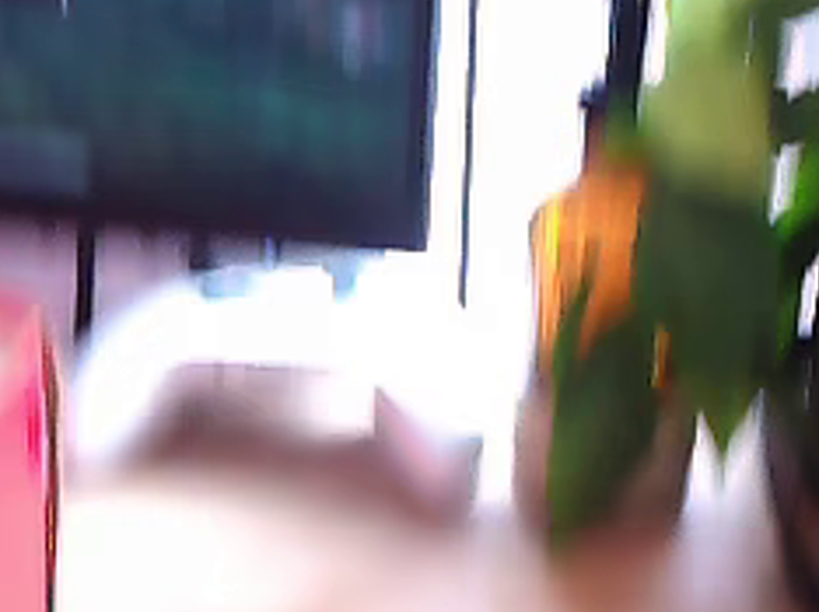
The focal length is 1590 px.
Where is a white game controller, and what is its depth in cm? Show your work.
Position in the image: (225, 340)
Opposite edges: (90, 343), (488, 397)
Size in the image = √((488 - 90)² + (397 - 343)²) = 402 px
Physical size ≈ 14.5 cm
Depth = focal length · physical size / size in the image = 1590 · 14.5 / 402 = 57.4 cm
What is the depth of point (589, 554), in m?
0.520
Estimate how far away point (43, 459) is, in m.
0.399
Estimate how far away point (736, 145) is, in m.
0.399
